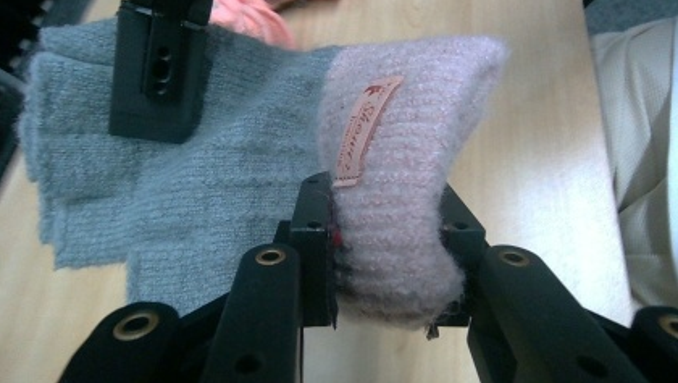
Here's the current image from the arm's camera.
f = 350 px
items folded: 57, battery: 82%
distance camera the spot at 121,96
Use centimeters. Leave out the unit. 9.4
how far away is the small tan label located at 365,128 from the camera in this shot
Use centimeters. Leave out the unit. 9.2
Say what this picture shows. A black gripper is holding the pale pink part of a blue-grey and pink knitted item above a light wooden surface.
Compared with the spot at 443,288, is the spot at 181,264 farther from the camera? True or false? true
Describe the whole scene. Black gripper jaws are closed around the pale pink end of a soft knitted item, whose other part is blue-grey. A small label with writing is on the pink part, and another black gripper-like part is at the upper left. Below is a light wood surface, with some pink material at the top and pale cloth at the right edge.
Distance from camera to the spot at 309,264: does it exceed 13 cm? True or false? false
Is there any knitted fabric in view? Yes, there is knitted fabric in view.
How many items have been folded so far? 57 items have been folded so far.
